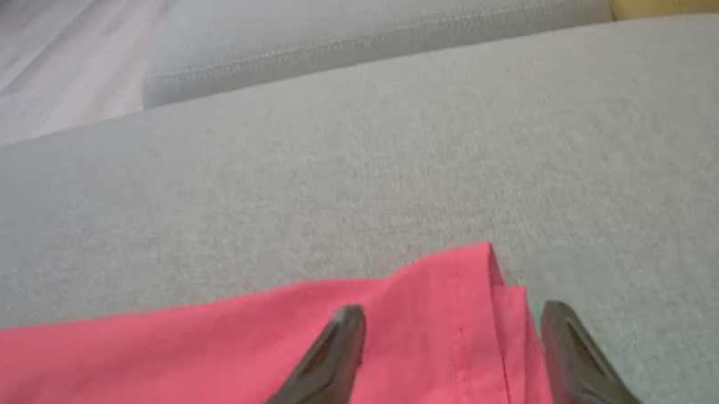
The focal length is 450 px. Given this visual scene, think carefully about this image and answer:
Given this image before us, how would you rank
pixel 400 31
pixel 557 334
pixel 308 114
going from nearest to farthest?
pixel 557 334 → pixel 308 114 → pixel 400 31

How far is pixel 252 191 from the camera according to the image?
262 mm

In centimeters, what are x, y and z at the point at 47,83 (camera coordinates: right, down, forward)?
(-96.0, -35.7, 163.7)

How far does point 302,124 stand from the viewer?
12.14 inches

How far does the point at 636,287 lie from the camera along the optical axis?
0.162 m

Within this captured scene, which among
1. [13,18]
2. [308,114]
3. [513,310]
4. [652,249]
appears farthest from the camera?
[13,18]

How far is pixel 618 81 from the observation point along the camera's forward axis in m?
0.273

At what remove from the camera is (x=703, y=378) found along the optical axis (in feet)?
0.427

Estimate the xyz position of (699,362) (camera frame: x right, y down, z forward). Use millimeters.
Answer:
(122, 56, 134)

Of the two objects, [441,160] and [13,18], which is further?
[13,18]

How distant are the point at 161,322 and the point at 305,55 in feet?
1.285

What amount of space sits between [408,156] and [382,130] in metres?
0.034

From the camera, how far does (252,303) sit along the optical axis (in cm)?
18.4

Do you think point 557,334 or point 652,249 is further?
point 652,249

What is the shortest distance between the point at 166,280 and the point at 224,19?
0.428 metres

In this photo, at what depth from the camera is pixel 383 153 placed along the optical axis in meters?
0.261

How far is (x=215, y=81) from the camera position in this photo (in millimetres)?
545

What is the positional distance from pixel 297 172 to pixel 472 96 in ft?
0.399

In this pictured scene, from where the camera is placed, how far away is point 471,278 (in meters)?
0.159

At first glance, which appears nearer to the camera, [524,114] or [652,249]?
[652,249]

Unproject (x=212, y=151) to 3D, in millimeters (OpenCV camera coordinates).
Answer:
(-89, -29, 306)

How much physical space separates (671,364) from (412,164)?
0.523ft

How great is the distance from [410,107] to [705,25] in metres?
0.247
